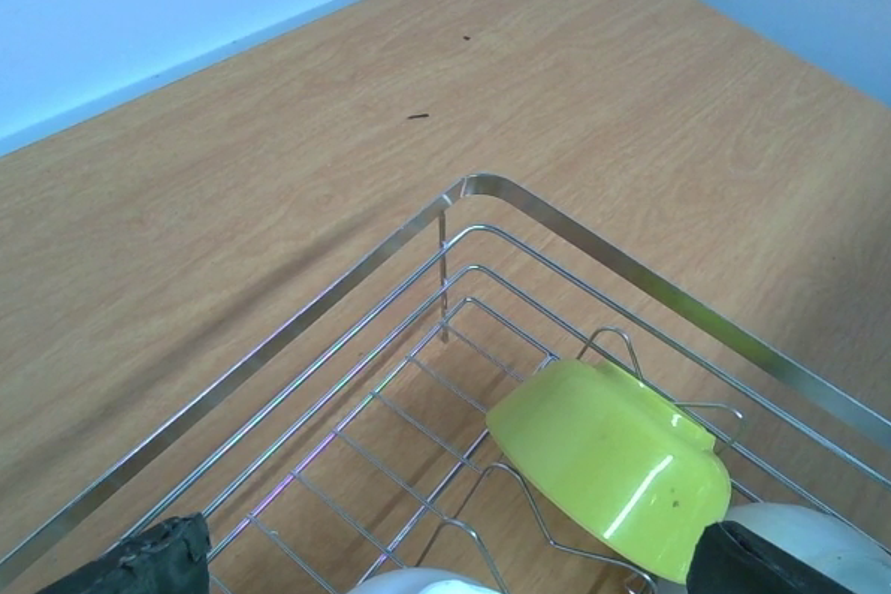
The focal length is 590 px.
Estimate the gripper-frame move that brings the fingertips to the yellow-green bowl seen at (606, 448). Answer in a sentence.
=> The hand-frame displacement from the fingertips to the yellow-green bowl seen at (606, 448) is 5.7 centimeters right, 5.7 centimeters down and 10.9 centimeters forward.
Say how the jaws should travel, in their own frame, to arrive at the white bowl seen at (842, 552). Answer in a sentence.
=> In the end effector's own frame, reaching the white bowl seen at (842, 552) takes a move of 15.8 centimeters right, 10.6 centimeters down and 10.7 centimeters forward.
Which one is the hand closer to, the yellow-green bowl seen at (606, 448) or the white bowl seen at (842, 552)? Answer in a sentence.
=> Given the yellow-green bowl seen at (606, 448) and the white bowl seen at (842, 552), the closer one to the gripper is the yellow-green bowl.
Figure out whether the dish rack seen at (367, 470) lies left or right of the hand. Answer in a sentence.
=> Measured against the claw, the dish rack seen at (367, 470) lies left.
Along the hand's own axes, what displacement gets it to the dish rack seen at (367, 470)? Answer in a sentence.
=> In the end effector's own frame, reaching the dish rack seen at (367, 470) takes a move of 4.8 centimeters left, 13.3 centimeters down and 19.1 centimeters forward.
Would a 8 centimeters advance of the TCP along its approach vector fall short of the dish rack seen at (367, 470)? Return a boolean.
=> true
